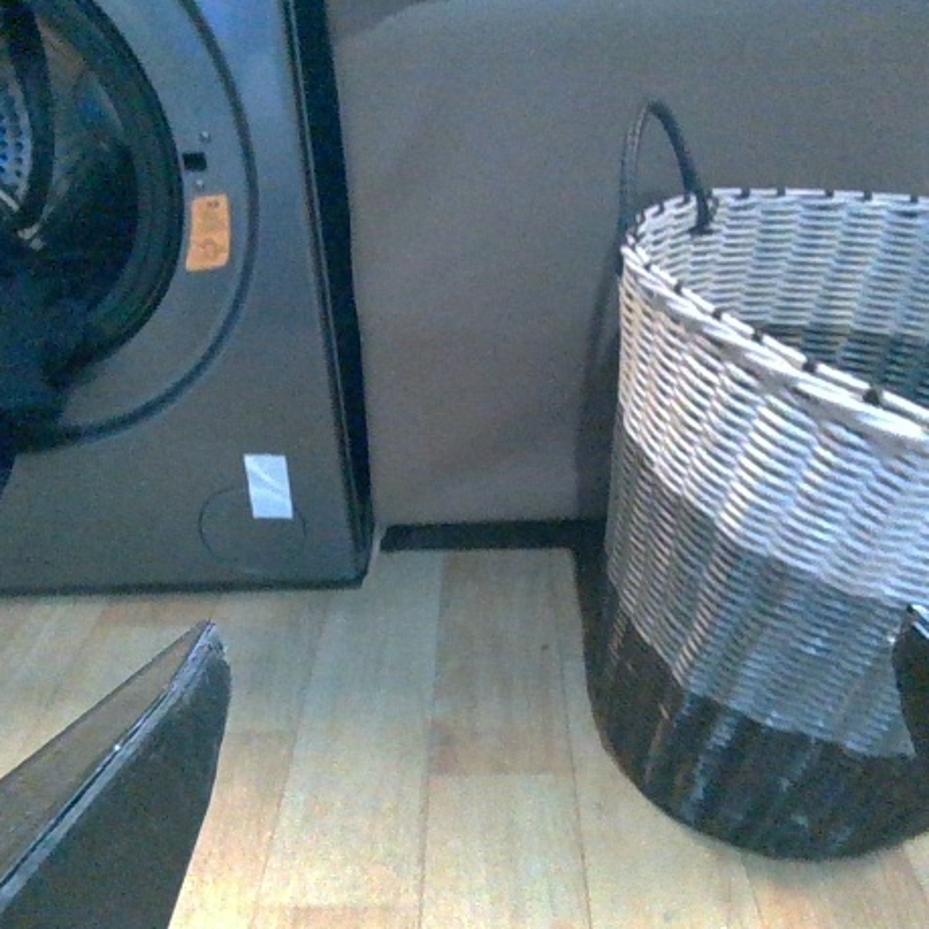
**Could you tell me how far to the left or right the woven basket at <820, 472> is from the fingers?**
17.4 cm to the right

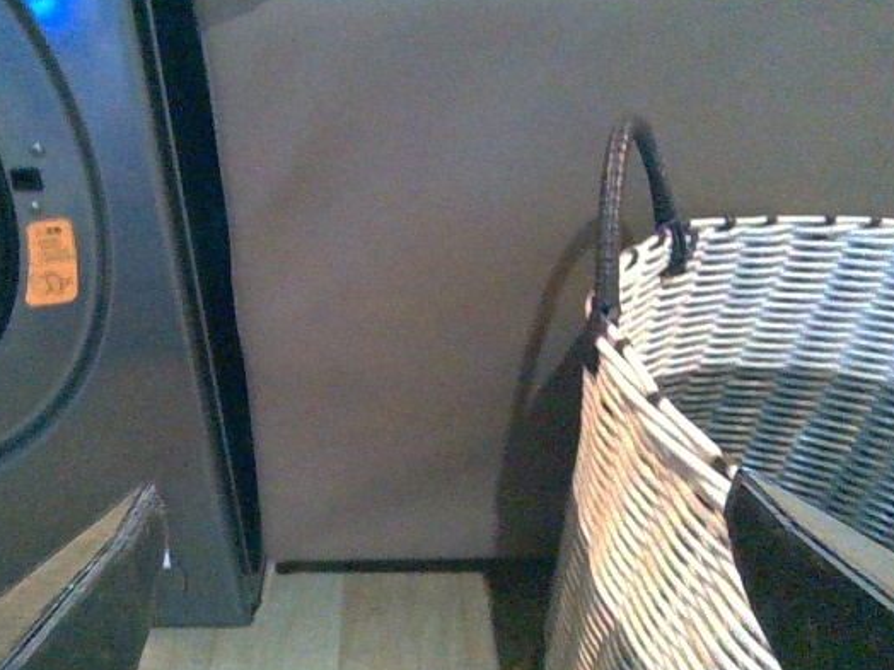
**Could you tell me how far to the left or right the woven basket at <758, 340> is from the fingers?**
24.1 cm to the right

